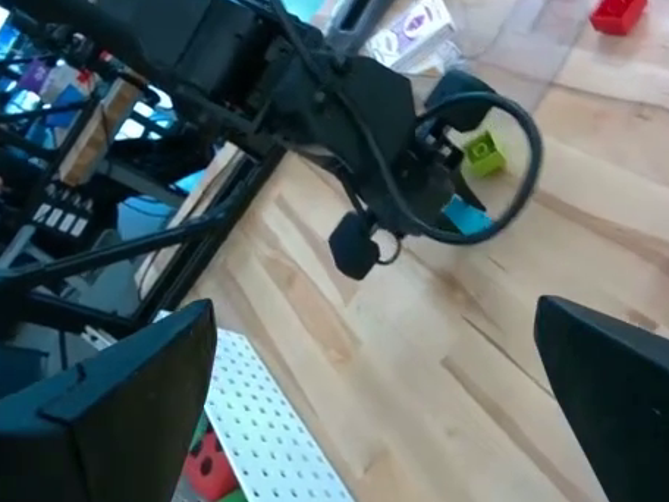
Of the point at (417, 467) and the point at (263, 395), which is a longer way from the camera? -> The point at (263, 395)
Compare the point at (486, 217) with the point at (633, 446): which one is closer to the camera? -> The point at (633, 446)
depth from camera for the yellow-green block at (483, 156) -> 446 millimeters
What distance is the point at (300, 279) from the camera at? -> 589 millimeters
